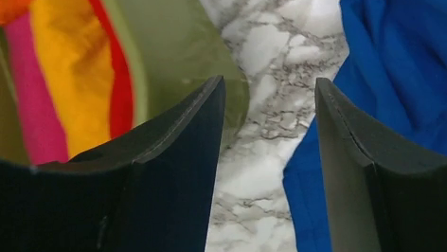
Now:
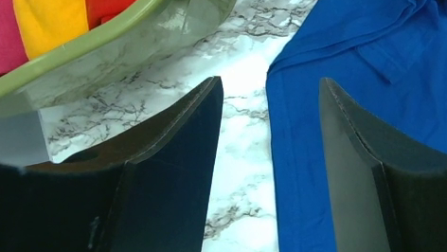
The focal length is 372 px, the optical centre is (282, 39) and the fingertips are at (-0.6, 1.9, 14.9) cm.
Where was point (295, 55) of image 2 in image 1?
[304, 158]
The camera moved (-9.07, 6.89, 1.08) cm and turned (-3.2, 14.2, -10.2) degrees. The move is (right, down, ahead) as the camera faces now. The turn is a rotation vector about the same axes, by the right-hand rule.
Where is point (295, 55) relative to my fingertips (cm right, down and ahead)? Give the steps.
Match in image 1: (304, 158)
Lens distortion: small
Without the rotation = (304, 158) rotated by (3.2, -14.2, 10.2) degrees = (192, 132)
Parallax in x = 192 - 295 = -103 px
Pixels from centre = 192 - 282 = -90 px
Depth = (focal length × move right - pixels from centre × move ahead) / parallax = (372 × (-9.07) - (-90) × 1.08) / (-103) = (-3374.04 - (-97.2)) / (-103) = -3276.84 / (-103) = 31.8 cm
Right of the camera = (x - centre x) × depth / focal length = (295 - 282) × 31.8 / 372 = 1.1 cm
Down from the camera = (y - centre y) × depth / focal length = (55 - 39) × 31.8 / 372 = 1.4 cm
Offset = (right, down, depth) - fingertips = (1.1, 1.4, 31.8) - (-0.6, 1.9, 14.9) = (1.7, -0.5, 16.9) cm
Between the fingers? no
